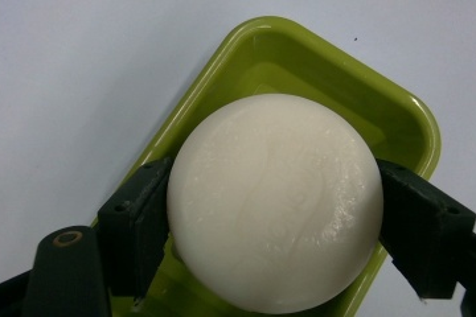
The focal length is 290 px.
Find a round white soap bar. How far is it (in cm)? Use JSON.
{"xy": [274, 194], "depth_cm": 7.6}
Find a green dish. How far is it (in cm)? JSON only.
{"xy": [273, 57], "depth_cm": 12.9}
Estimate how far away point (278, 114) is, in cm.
8.1
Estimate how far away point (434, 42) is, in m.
0.156
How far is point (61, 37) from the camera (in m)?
0.150
